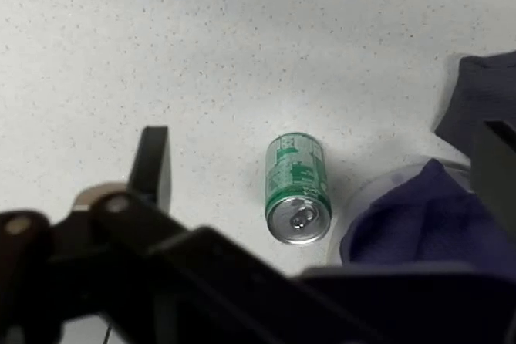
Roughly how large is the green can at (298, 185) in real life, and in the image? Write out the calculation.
Real span ~ 10.5 cm
Edges: (298, 133), (298, 244)
Apparent span = 244 - 133 = 111 px
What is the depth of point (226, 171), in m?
0.577
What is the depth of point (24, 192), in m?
0.615
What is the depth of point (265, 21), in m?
0.504
